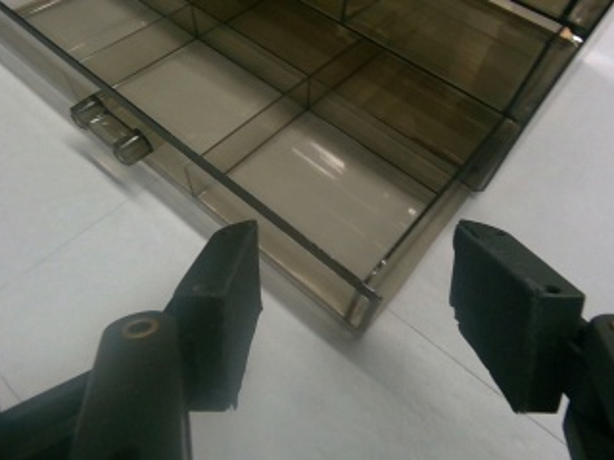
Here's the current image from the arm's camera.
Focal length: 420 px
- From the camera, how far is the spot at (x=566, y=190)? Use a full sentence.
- The z-distance from the camera to the spot at (x=566, y=190) is 17.7 cm.
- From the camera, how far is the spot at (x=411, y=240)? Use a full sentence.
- The z-distance from the camera to the spot at (x=411, y=240) is 15.7 cm.
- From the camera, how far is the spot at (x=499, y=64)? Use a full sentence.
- The z-distance from the camera to the spot at (x=499, y=64) is 13.4 cm.
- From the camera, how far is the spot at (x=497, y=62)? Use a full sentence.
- The z-distance from the camera to the spot at (x=497, y=62) is 13.4 cm.
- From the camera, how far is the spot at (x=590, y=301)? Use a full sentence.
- The z-distance from the camera to the spot at (x=590, y=301) is 14.9 cm.
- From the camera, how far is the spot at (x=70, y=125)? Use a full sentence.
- The z-distance from the camera to the spot at (x=70, y=125) is 17.6 cm.
